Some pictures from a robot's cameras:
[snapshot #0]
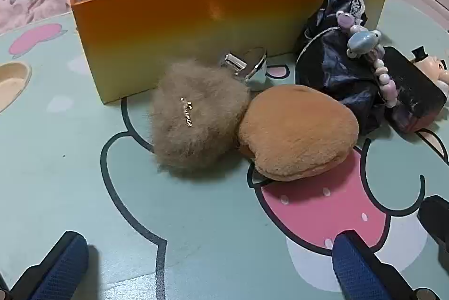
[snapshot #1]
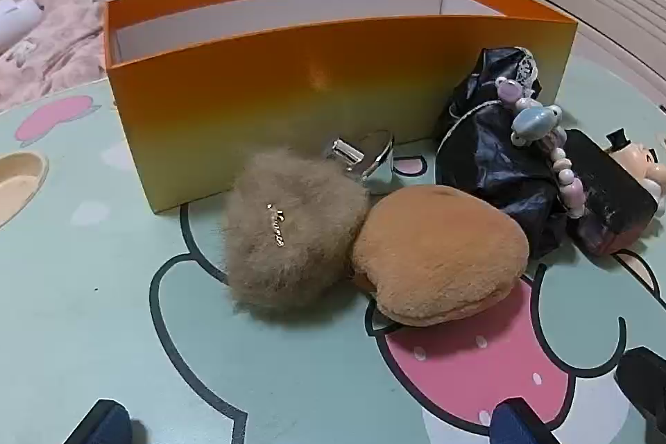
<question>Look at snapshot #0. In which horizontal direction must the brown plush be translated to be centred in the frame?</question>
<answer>Left.</answer>
